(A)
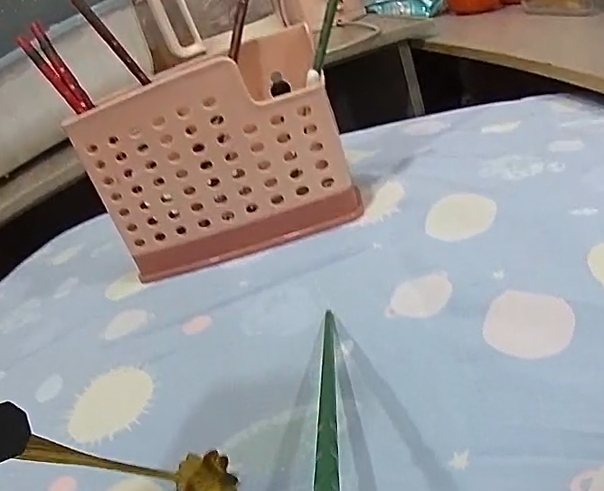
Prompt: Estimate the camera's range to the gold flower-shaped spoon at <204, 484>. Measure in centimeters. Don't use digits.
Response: twenty-two centimetres

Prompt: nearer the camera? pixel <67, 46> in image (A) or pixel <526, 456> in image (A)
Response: pixel <526, 456> in image (A)

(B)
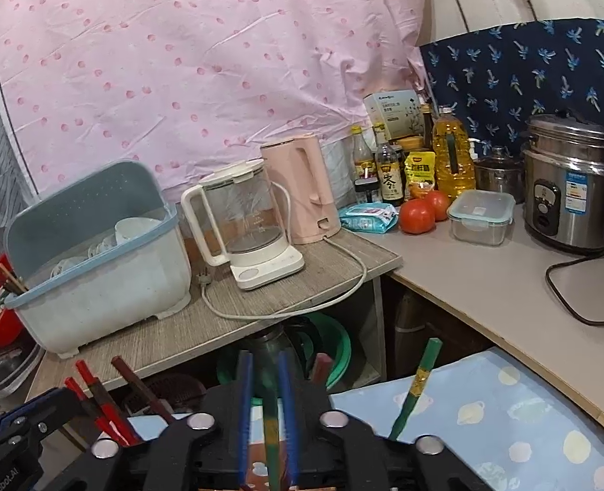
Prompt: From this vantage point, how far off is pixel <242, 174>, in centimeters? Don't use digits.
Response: fifty-five centimetres

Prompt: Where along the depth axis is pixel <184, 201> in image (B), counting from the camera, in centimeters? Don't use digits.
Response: fifty-seven centimetres

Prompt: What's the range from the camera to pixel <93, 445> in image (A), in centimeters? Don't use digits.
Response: twenty-nine centimetres

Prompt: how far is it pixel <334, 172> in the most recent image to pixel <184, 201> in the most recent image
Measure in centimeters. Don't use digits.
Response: fifty-one centimetres

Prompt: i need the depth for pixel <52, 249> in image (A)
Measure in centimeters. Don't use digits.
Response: sixty-one centimetres

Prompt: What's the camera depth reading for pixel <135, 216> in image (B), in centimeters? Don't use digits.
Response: sixty-six centimetres

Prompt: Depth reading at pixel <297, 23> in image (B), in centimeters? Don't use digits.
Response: seventy-five centimetres

